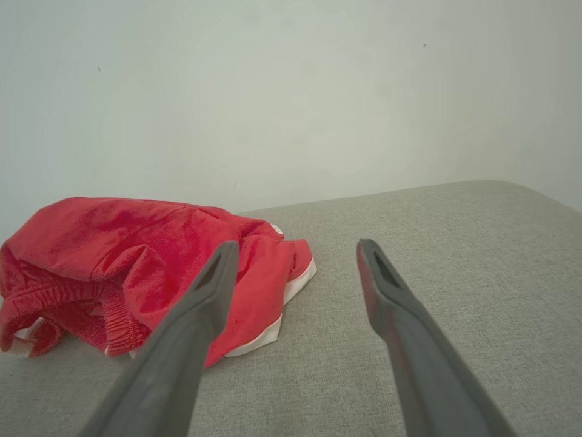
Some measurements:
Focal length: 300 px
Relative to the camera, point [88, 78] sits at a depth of twenty-three inches.
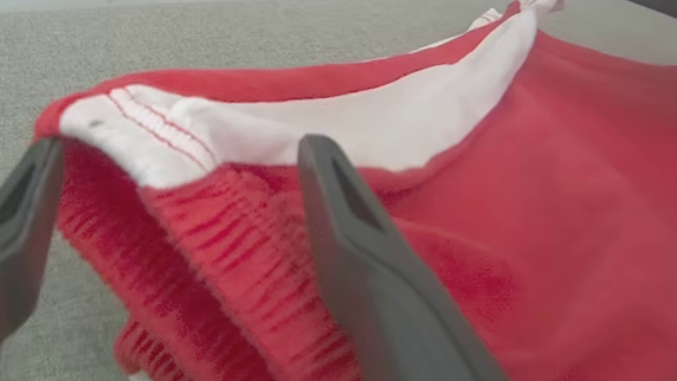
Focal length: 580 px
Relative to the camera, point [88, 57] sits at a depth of ten inches.
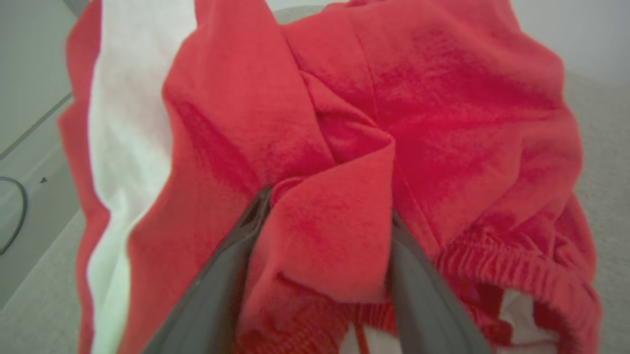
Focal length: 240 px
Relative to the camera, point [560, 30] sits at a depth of twelve inches.
